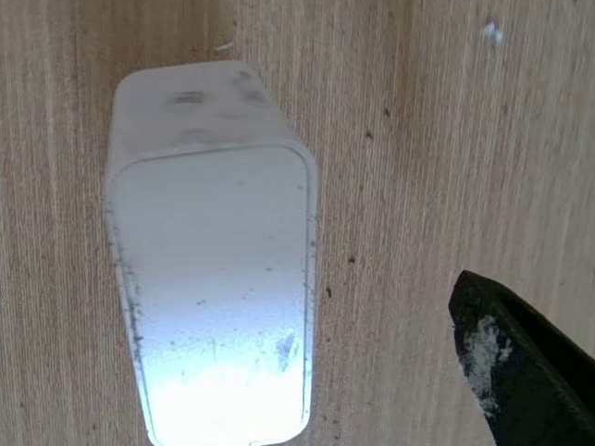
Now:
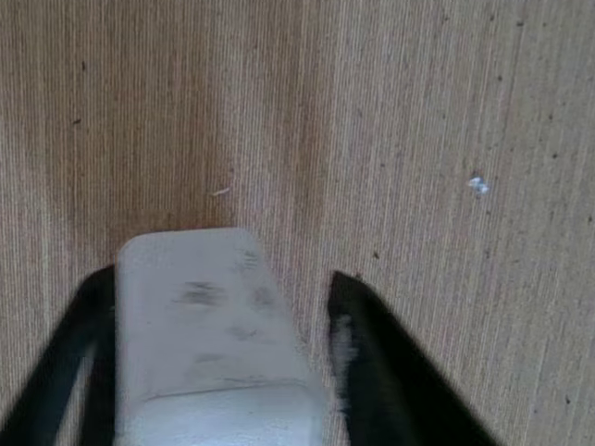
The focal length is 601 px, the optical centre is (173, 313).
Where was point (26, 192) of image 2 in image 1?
[29, 50]
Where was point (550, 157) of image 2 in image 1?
[569, 1]
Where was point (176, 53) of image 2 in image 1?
out of view
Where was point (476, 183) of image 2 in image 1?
[490, 31]
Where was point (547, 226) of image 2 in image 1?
[568, 77]
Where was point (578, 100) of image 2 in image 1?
out of view
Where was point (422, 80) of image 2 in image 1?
out of view
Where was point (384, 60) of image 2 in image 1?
out of view
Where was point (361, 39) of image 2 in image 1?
out of view
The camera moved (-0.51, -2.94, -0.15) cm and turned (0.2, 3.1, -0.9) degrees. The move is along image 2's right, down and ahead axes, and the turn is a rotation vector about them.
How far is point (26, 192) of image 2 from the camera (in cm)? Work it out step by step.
In image 1: (29, 50)
Lens distortion: small
With the camera's turn undone = (29, 50) rotated by (-0.2, -3.1, 0.9) degrees = (-1, 46)
Shift in y = 46 − 192 = -146 px
Pixels from centre = 46 − 313 = -267 px
Depth = (focal length × move down − pixels from centre × move ahead) / shift = (601 × (-2.94) − (-267) × (-0.15)) / (-146) = (-1766.94 − 40.05) / (-146) = -1806.99 / (-146) = 12.4 cm
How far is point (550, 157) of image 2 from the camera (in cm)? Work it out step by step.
In image 1: (569, 1)
Lens distortion: too large to triangulate
Depth by eye ≈ 12.9 cm
